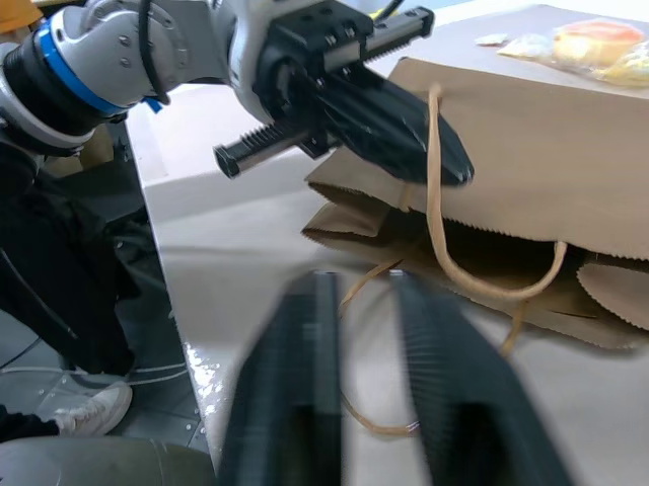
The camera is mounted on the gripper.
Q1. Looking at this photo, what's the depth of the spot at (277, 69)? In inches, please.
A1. approximately 7.0 in

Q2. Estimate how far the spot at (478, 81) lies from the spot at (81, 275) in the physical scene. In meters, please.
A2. approximately 0.912 m

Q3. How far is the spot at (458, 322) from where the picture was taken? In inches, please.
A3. approximately 3.0 in

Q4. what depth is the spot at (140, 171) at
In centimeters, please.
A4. approximately 39.1 cm

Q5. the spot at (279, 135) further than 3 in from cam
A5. yep

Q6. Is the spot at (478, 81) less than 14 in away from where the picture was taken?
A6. yep

